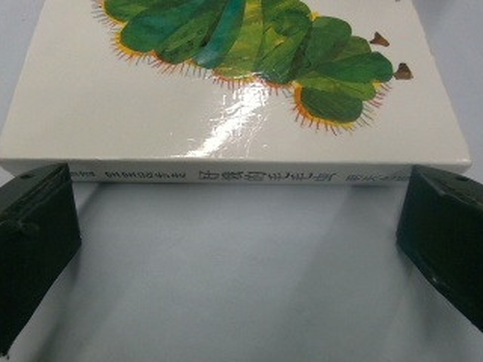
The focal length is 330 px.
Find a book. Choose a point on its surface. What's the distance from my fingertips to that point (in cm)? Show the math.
Where the fingertips would meet: at (246, 187), depth ≈ 11.2 cm
Book: at (237, 91), depth ≈ 9.7 cm
Ahead = object depth - fingertip depth = 9.7 - 11.2 = -1.5 cm
Right of the fingertips ≈ -0.4 cm
Down from the fingertips ≈ -2.9 cm
Straight-line distance = sqrt(ahead^2 + right^2 + down^2) = sqrt((-1.5)^2 + (-0.4)^2 + (-2.9)^2) = 3.3 cm
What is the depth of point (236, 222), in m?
0.098
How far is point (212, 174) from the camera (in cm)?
9.5
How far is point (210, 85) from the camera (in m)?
0.098
